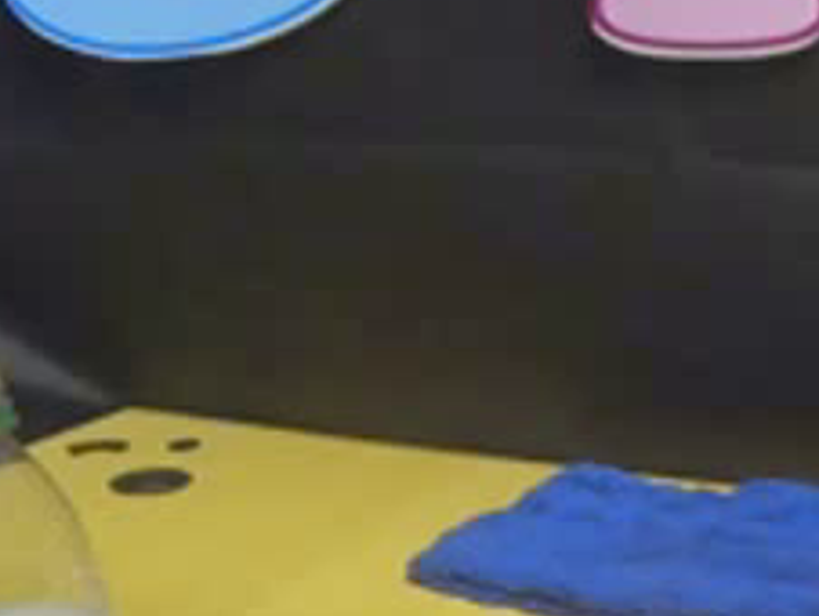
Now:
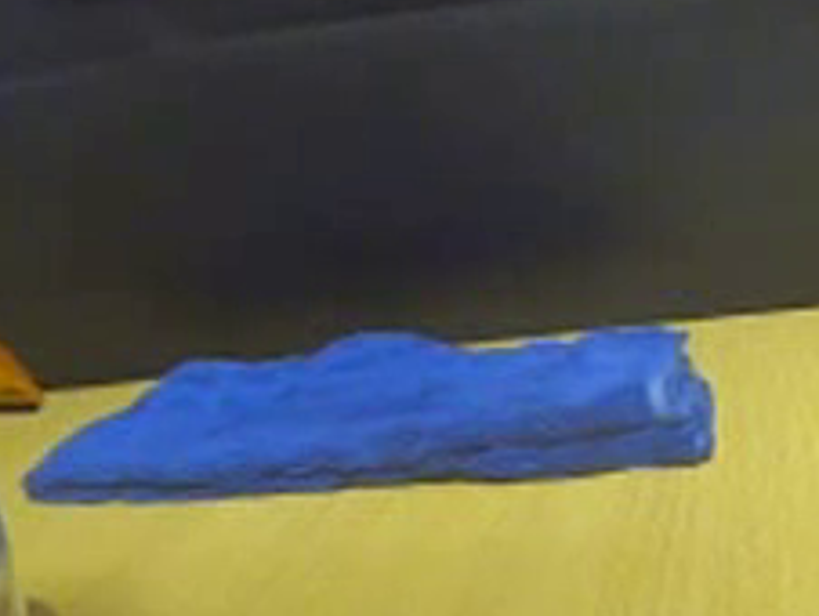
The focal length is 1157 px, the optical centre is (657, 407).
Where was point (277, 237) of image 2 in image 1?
[737, 357]
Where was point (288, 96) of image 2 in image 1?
[792, 224]
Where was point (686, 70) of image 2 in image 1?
out of view
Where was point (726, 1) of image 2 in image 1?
out of view
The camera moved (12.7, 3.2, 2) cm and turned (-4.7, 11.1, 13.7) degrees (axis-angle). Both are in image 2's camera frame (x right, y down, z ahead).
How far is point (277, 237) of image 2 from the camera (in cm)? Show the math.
Match in image 1: (737, 357)
Lens distortion: too large to triangulate
Depth by eye ≈ 66.1 cm
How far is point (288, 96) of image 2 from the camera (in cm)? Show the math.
Match in image 1: (792, 224)
Lens distortion: too large to triangulate
Depth by eye ≈ 61.4 cm
